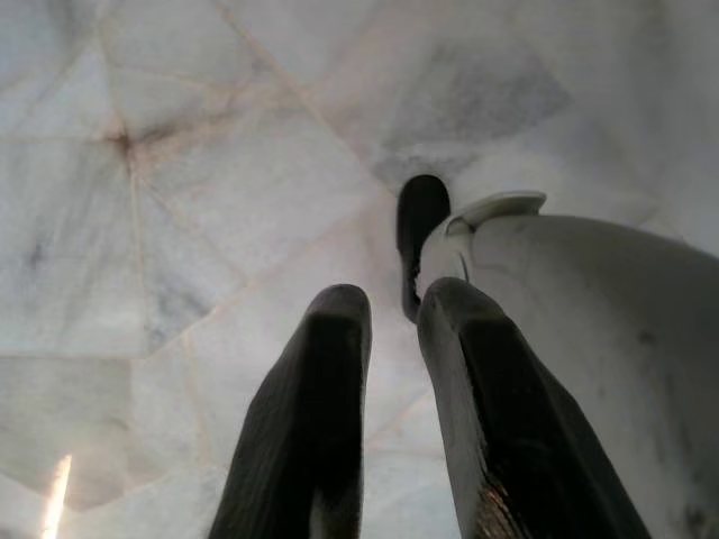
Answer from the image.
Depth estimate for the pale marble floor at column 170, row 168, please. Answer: 65.3 centimeters
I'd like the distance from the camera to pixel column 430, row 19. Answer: 60.2 centimeters
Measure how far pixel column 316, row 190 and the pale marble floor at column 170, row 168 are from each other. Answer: 21.4 centimeters
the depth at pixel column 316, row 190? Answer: 64.1 centimeters
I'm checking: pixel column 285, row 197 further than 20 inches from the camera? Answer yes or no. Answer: yes
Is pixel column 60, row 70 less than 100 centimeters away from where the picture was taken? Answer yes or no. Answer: yes
